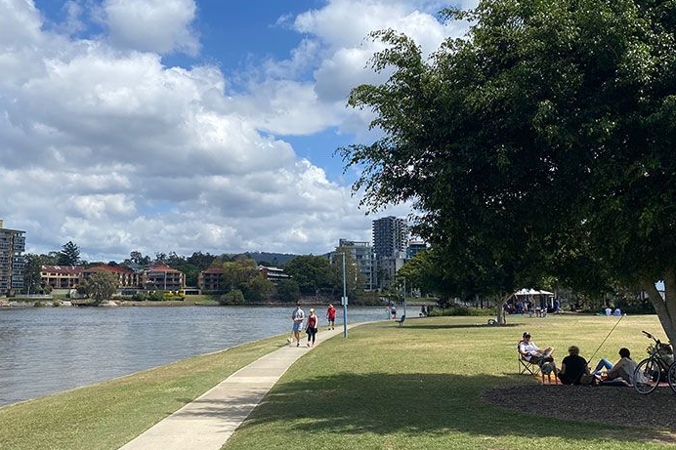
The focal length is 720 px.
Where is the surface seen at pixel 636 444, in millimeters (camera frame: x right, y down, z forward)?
(3556, 2623, 9002)

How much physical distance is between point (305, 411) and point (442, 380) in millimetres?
4781

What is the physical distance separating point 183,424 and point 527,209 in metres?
6.69

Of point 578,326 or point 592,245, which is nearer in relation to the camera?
point 592,245

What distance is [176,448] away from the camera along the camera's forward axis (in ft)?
31.4

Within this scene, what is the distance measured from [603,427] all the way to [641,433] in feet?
1.91

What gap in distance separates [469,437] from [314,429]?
7.13ft

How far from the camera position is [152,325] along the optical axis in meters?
74.3

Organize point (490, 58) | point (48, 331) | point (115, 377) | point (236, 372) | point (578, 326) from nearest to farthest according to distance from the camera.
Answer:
point (490, 58), point (236, 372), point (115, 377), point (578, 326), point (48, 331)

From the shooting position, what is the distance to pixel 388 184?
13159mm

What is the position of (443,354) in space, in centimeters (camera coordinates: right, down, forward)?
(316, 389, 2210)

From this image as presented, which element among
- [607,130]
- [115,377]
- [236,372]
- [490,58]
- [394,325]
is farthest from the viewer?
[394,325]

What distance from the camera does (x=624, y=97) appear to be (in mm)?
10964

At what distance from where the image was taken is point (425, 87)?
1274cm

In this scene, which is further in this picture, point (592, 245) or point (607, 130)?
point (592, 245)

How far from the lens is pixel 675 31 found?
11.0 metres

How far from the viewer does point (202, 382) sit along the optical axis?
57.0 feet

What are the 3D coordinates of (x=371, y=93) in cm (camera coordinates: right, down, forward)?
(61, -242, 1325)

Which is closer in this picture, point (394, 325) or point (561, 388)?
point (561, 388)

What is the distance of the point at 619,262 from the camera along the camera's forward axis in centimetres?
1214

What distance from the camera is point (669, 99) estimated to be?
982 centimetres

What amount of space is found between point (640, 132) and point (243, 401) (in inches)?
330

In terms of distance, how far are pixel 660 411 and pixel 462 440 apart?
4034 millimetres
